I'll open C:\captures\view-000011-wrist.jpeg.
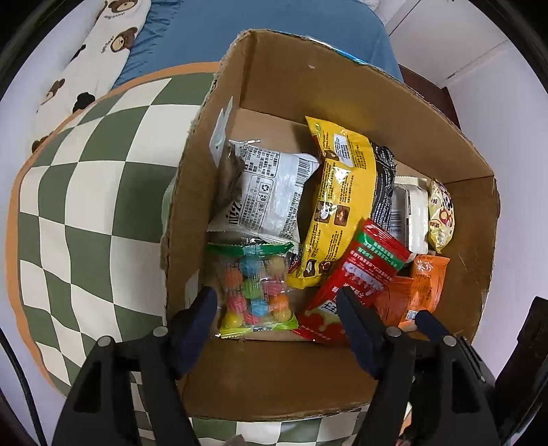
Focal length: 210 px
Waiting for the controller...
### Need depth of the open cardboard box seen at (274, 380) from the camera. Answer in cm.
roughly 14.0 cm

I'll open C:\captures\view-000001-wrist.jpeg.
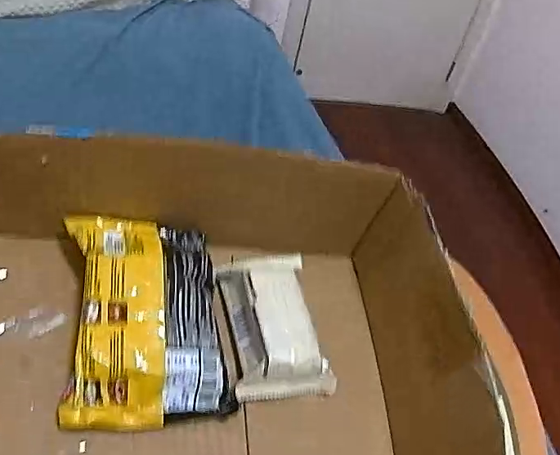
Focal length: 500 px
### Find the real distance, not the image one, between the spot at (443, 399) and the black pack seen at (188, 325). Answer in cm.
roughly 19.0 cm

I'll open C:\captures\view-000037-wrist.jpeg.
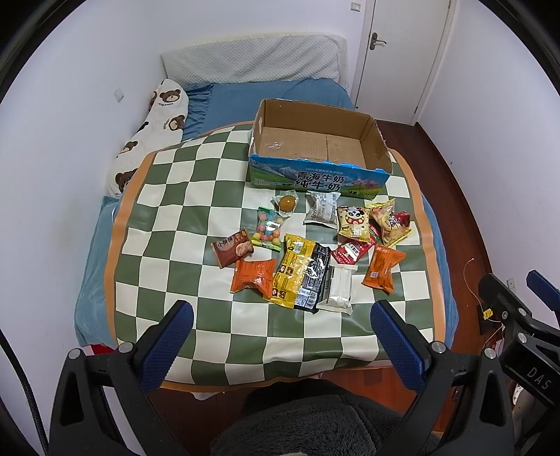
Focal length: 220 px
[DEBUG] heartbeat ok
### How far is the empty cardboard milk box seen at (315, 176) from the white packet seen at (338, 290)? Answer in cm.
roughly 23.0 cm

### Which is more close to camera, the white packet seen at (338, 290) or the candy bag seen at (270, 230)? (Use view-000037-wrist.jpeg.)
the white packet

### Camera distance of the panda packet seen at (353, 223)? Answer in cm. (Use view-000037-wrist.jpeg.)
roughly 45.9 cm

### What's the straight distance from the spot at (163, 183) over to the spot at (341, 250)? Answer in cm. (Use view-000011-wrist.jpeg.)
roughly 17.6 cm

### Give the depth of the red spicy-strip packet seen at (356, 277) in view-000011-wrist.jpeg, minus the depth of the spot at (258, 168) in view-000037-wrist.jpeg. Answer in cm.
-23.5 cm

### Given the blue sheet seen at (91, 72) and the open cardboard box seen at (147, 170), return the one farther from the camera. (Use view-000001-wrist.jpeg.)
the blue sheet

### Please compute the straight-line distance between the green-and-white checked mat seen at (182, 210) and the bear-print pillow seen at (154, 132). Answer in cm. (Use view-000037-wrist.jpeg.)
roughly 100.9 cm

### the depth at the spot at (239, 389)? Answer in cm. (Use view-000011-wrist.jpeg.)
roughly 12.1 cm

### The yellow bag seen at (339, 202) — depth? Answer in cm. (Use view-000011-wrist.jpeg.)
roughly 17.3 cm

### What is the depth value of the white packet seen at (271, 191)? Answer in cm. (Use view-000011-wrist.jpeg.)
roughly 15.7 cm

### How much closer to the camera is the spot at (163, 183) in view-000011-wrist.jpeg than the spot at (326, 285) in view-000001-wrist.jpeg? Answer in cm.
27.2 cm

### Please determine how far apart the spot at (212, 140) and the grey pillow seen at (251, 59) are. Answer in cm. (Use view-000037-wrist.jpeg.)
roughly 137.1 cm

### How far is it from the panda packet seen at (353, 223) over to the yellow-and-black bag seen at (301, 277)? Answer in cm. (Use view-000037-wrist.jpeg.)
roughly 17.3 cm

